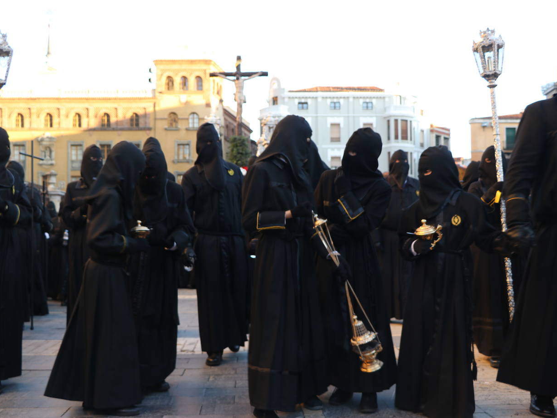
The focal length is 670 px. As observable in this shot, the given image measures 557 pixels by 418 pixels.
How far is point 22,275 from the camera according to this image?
6.59 meters

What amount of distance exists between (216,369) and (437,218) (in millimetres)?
3066

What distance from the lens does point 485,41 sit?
6863mm

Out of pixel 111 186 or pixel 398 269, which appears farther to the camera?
pixel 398 269

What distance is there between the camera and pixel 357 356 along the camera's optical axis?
535 centimetres

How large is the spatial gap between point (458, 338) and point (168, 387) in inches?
106

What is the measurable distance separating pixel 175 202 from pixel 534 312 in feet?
11.1

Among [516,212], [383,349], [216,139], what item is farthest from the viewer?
[216,139]

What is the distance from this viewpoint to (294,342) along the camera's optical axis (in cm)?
514

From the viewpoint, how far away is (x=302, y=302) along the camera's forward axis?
533 cm

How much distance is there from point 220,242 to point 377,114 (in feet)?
218

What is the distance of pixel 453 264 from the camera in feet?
17.4

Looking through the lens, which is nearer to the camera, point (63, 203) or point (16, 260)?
point (16, 260)

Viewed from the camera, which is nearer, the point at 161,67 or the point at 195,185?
the point at 195,185

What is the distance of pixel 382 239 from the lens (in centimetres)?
1016

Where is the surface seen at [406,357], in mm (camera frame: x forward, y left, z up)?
(5337, -1019, -1181)

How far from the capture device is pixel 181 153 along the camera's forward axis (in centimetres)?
6458

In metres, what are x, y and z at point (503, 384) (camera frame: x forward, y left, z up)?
(6.32, -2.13, -1.66)

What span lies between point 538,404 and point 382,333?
129 cm

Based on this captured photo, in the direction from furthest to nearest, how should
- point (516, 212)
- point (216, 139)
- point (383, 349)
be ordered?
point (216, 139) > point (383, 349) > point (516, 212)

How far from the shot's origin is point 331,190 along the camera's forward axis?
576 cm

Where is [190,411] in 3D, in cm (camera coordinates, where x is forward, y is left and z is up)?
(544, 72, -165)

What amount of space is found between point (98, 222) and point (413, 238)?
2.55m
